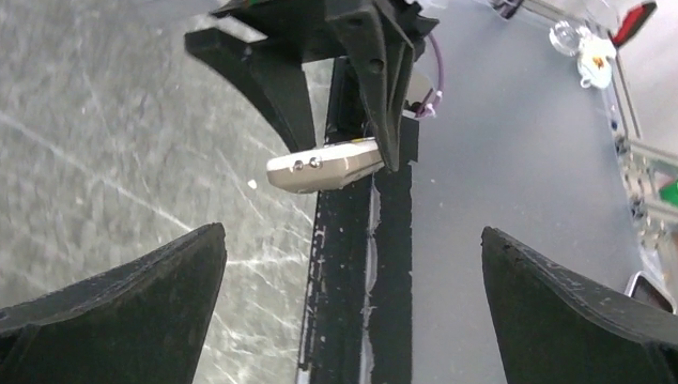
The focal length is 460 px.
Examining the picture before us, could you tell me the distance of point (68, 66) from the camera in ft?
1.615

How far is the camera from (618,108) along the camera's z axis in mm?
799

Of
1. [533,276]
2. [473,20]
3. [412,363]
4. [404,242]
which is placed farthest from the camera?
[473,20]

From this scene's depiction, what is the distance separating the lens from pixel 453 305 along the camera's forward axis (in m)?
0.519

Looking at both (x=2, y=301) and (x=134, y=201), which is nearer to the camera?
(x=2, y=301)

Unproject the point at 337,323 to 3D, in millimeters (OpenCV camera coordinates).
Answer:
(-1, 132, 470)

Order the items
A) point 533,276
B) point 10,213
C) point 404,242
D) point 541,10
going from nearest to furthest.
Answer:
point 533,276, point 10,213, point 404,242, point 541,10

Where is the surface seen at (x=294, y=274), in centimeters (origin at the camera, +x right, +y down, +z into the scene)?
(-4.4, 8.4, 47.9)

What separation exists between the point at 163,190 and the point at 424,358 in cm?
31.6

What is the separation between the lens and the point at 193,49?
23.2cm

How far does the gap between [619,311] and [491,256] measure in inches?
2.15

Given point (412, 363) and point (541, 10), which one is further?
point (541, 10)

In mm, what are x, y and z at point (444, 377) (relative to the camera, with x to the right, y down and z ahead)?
(111, 193, 480)

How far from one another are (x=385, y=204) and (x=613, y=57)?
60.1 centimetres

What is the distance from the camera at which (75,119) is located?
47.1cm

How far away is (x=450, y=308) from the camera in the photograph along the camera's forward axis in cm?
51.6

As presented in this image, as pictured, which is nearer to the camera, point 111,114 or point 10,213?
point 10,213

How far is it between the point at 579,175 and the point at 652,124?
97.7cm

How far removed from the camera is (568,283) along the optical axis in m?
0.092

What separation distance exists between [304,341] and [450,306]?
17.3 centimetres

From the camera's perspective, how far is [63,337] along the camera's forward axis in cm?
7.5

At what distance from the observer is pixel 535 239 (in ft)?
1.977

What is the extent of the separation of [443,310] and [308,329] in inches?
6.09
